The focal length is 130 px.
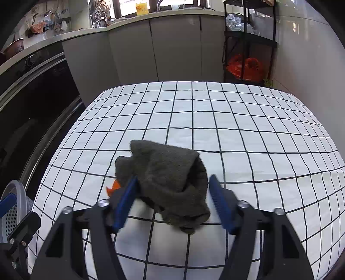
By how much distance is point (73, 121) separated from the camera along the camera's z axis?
564 millimetres

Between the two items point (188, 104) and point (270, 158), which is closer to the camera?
point (270, 158)

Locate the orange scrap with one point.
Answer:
(113,187)

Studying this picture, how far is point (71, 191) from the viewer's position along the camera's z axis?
148mm

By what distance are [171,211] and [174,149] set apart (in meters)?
0.050

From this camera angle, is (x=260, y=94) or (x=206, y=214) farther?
(x=260, y=94)

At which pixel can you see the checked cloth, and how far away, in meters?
[237, 129], 0.200 meters

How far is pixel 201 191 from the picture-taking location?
0.105 metres

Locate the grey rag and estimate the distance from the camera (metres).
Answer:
[170,183], 0.091 metres

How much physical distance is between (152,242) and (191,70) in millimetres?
1069

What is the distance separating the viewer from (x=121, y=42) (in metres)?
0.739

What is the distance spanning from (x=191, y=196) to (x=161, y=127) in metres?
0.149

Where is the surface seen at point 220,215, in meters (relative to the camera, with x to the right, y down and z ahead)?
(0.032, 0.047, 0.078)

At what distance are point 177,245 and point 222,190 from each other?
7.2 centimetres

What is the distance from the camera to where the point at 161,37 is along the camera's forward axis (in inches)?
28.14

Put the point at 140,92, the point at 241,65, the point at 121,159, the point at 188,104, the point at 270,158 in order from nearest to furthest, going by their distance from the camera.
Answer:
the point at 121,159, the point at 270,158, the point at 188,104, the point at 140,92, the point at 241,65

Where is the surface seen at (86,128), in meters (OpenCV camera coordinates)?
(-0.193, -0.042, 0.249)

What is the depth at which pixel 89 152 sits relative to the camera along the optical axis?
0.198m

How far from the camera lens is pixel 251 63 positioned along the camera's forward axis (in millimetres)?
501

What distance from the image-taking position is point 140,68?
0.920 m
